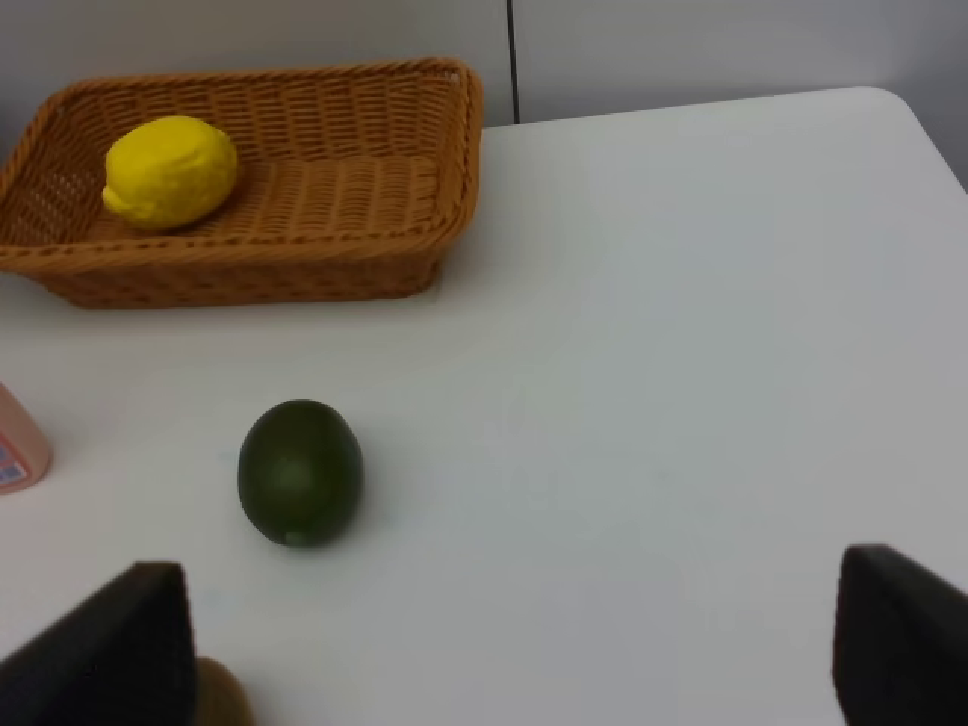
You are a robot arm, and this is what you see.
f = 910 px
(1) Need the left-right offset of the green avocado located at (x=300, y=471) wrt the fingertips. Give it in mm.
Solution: Something like 85 mm to the left.
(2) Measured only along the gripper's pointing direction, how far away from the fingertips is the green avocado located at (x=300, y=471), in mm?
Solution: Approximately 262 mm.
